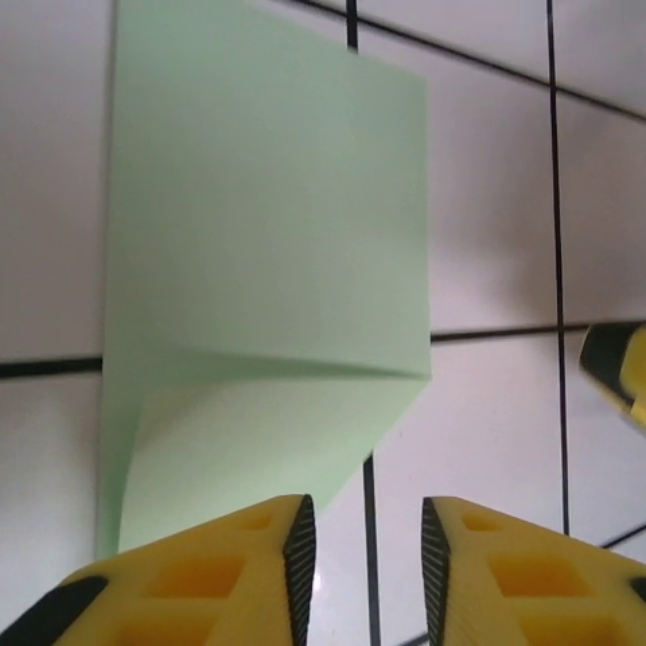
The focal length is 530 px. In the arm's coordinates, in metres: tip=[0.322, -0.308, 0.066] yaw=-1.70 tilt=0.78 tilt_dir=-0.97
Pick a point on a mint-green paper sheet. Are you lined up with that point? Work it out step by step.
Mint-green paper sheet: at (265, 353)
Where the gripper would land if it went straight down: (236, 460)
Gap right in the picture ≈ 0.007 m
Gap up in the picture ≈ 0.028 m
Picture right, in the arm's axes = (cos(yaw), sin(yaw)) = (cos(-1.70), sin(-1.70)) = (-0.129, -0.992)
Picture up, in the arm's axes = (-sin(yaw), cos(yaw)) = (0.992, -0.129)
Move = gap right × picture right + gap up × picture up = 0.007 × (-0.129, -0.992) + 0.028 × (0.992, -0.129) = (0.027, -0.011) m
New position = tip + move = (0.322, -0.308) + (0.027, -0.011) = (0.349, -0.319) m
Distance to move = √(0.027² + (-0.011)²) = 0.029 m
Lined up (within 0.02 m)? 0.029 ≥ 0.02, so no
